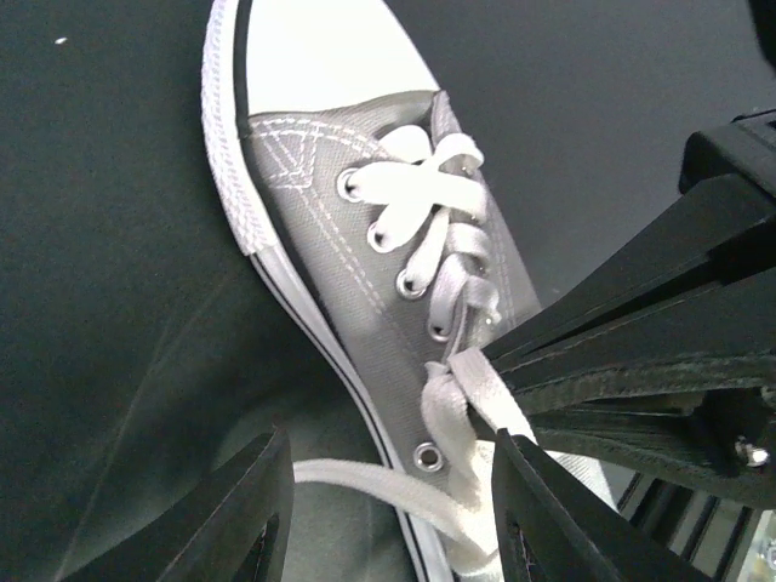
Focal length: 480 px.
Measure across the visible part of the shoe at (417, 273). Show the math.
Real span: about 7.6 cm
Endpoints: (286, 309), (514, 247)
Apparent span = sqrt((514 - 286)^2 + (309 - 247)^2) = 236 px
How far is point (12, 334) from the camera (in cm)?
12.0
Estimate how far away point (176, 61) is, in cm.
15.2
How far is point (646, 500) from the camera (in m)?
0.251
